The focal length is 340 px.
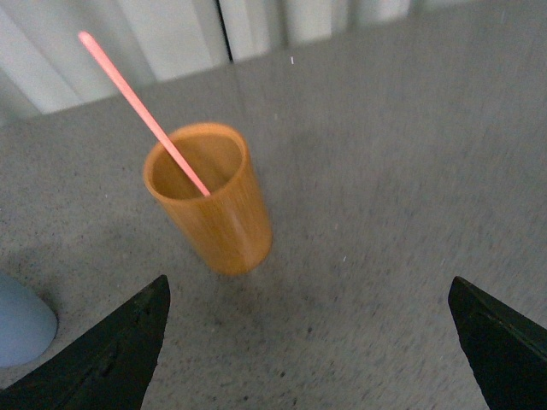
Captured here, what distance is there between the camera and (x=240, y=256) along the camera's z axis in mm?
307

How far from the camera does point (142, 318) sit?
0.081m

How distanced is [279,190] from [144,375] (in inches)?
12.17

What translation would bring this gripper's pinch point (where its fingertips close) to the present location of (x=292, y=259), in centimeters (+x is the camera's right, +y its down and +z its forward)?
(1.0, 2.7, 23.5)

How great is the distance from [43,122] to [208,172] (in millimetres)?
383

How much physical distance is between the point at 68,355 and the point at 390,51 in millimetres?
554

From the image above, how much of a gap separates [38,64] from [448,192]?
560 millimetres

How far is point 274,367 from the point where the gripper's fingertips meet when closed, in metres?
0.213

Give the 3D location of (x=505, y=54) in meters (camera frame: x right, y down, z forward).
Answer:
(0.320, -0.215, 0.466)

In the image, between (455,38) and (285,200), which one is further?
(455,38)

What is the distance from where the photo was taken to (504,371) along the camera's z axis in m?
0.078

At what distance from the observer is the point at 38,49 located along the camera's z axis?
456mm

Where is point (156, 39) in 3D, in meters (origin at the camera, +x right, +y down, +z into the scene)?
(-0.171, -0.247, 0.492)

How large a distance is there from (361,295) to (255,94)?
321 millimetres

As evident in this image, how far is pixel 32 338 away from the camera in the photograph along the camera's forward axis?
29.1cm

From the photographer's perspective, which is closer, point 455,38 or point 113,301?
point 113,301

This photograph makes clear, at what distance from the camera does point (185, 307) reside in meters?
0.323

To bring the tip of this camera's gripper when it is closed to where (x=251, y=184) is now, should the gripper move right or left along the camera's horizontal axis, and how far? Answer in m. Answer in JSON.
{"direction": "left", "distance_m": 0.025}

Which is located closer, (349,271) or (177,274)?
(349,271)

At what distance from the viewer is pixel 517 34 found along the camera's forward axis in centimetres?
48.6

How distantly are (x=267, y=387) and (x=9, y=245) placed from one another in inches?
13.48

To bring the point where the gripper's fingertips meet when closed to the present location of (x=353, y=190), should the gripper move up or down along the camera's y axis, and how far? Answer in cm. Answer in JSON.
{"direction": "up", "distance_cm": 4.3}

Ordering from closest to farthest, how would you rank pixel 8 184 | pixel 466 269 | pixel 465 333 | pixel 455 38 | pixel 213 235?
pixel 465 333
pixel 213 235
pixel 466 269
pixel 8 184
pixel 455 38

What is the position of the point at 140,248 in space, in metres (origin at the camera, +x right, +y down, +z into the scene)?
(-0.145, 0.042, 0.367)

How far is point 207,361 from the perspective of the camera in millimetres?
293

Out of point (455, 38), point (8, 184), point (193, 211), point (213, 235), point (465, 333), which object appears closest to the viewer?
point (465, 333)

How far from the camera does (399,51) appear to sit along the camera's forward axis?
50.1 cm
